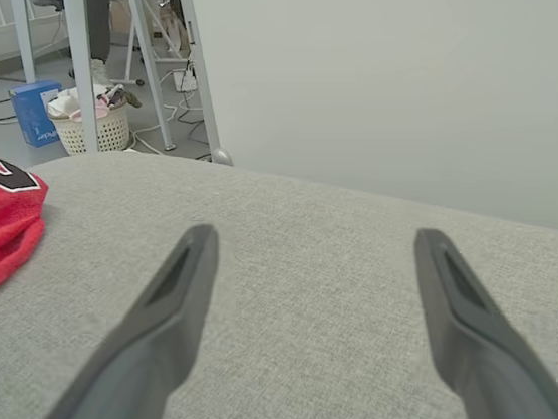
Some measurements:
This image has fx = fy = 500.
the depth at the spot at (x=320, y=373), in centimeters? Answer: 24 centimeters
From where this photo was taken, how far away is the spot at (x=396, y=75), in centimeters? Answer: 58 centimeters
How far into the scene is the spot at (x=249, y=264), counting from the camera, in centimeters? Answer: 33 centimeters
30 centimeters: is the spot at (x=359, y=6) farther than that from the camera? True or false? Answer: True
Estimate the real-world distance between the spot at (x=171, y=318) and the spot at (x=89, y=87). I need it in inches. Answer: 50 inches
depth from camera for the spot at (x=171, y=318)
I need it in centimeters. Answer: 8 centimeters
